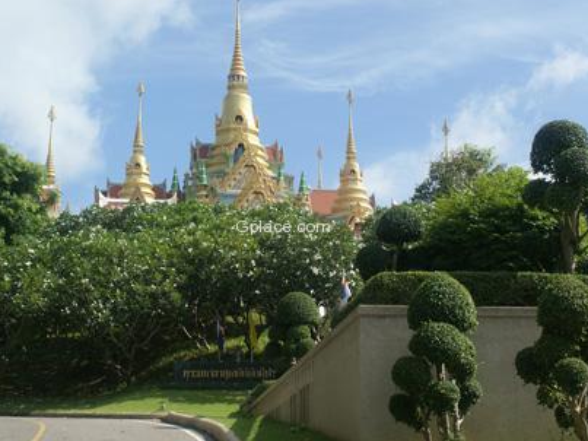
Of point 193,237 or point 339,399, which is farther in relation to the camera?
point 193,237

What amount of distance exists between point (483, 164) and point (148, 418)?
1240 inches

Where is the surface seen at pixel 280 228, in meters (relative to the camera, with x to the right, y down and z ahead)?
(-0.54, 0.33, 44.18)

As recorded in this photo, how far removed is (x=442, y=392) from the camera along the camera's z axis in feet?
49.7

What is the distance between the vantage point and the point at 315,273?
138 feet

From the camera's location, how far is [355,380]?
17832mm

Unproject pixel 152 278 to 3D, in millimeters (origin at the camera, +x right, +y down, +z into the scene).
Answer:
(-5189, 2112, 39437)

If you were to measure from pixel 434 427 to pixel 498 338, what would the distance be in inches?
88.5

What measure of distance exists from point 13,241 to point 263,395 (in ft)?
101

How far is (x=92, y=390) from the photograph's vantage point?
42929 mm

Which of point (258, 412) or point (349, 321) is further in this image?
point (258, 412)

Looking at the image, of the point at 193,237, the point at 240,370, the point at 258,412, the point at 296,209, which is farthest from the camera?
the point at 296,209

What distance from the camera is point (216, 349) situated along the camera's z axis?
44040 mm

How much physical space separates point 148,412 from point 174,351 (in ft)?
46.6

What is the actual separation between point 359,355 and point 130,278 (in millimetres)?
22492

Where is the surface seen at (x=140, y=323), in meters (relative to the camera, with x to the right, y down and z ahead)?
(-5.82, 3.91, 40.92)

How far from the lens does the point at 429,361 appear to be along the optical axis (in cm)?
1564

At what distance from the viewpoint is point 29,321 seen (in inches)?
1588

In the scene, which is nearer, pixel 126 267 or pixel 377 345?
pixel 377 345

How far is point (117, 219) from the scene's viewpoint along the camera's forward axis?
2259 inches

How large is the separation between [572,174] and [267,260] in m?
22.9

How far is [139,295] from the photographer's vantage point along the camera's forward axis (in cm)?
3872

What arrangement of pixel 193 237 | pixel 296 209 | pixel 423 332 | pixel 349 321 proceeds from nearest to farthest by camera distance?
pixel 423 332
pixel 349 321
pixel 193 237
pixel 296 209
